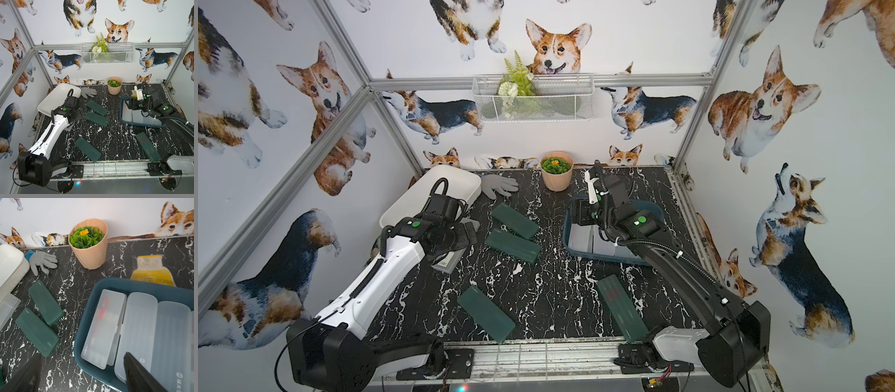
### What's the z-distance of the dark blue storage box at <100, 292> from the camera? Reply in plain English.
The camera is 13.5 in from the dark blue storage box at <100, 292>.

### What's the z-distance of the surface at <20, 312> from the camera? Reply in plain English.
The camera is 17.1 in from the surface at <20, 312>.

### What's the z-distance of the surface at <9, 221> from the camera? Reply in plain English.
The camera is 19.9 in from the surface at <9, 221>.

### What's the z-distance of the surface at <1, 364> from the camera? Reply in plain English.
The camera is 14.1 in from the surface at <1, 364>.

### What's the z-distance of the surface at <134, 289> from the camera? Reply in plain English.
The camera is 13.4 in from the surface at <134, 289>.

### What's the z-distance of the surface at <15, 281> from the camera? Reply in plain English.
The camera is 18.3 in from the surface at <15, 281>.

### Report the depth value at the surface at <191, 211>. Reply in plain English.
16.3 in, roughly.

